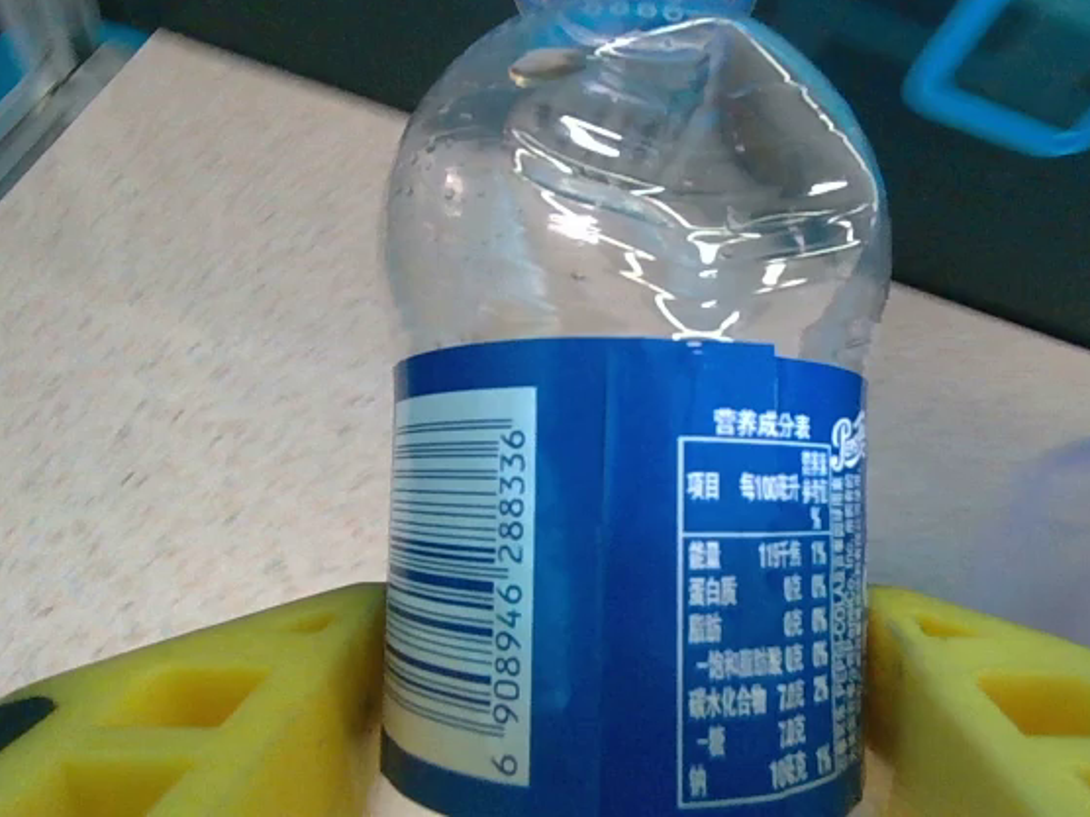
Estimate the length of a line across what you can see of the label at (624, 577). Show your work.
Actual span ≈ 4.7 cm
Edge pixels: (390, 575), (862, 580)
Span in the image = √((862 − 390)² + (580 − 575)²) = 472 px
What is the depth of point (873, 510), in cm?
48.0
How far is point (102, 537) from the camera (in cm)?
34.6
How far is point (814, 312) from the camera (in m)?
0.078
